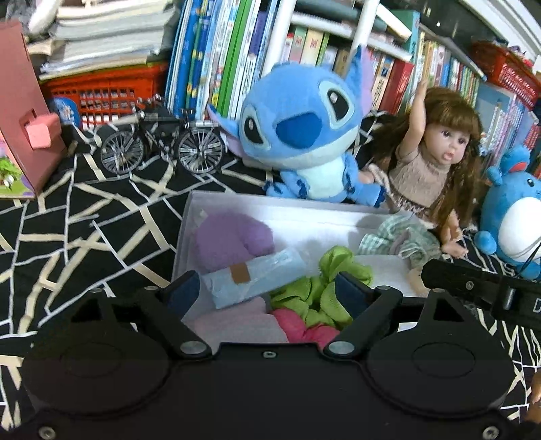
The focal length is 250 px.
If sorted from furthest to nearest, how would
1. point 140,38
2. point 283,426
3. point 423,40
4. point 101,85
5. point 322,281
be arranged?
point 423,40
point 101,85
point 140,38
point 322,281
point 283,426

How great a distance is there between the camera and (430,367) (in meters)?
0.042

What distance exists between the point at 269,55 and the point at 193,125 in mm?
141

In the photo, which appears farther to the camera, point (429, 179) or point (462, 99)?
point (429, 179)

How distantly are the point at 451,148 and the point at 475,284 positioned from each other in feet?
0.857

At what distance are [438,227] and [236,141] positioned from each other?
34.6cm

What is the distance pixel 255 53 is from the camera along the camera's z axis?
12.28 inches

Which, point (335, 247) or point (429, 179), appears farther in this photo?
point (429, 179)

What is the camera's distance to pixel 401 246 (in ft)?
0.745

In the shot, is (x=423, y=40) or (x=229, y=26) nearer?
(x=229, y=26)

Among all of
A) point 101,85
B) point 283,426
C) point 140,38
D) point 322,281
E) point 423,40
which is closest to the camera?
point 283,426

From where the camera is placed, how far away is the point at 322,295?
18.3 centimetres

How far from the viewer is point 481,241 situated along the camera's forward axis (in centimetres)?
35.4

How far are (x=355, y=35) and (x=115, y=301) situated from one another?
38.5 cm

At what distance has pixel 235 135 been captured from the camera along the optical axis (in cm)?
32.3

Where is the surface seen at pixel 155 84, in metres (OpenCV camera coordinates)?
(-0.155, -0.177, 0.289)

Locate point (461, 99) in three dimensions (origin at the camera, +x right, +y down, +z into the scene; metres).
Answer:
(0.270, -0.160, 0.251)

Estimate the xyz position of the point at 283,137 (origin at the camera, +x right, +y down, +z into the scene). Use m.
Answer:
(0.016, -0.080, 0.256)

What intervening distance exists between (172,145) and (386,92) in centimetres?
34.9

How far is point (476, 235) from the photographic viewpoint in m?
0.370

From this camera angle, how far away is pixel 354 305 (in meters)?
0.106

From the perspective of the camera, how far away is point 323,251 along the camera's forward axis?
10.66 inches

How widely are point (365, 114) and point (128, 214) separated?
1.037 ft
